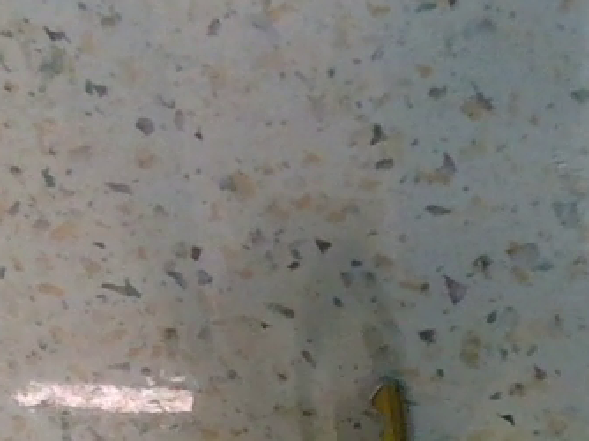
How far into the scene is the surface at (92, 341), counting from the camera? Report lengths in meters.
0.099
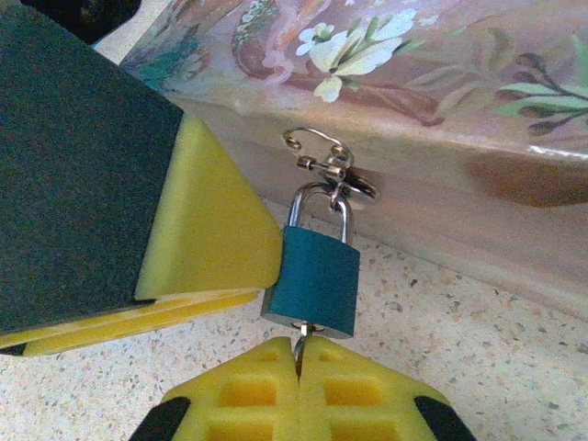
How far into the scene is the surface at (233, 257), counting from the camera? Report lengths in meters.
0.071
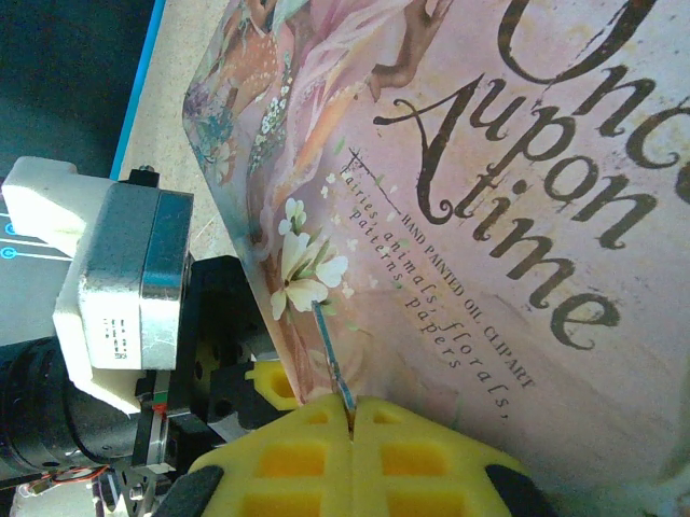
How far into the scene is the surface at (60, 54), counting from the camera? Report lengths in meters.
0.520
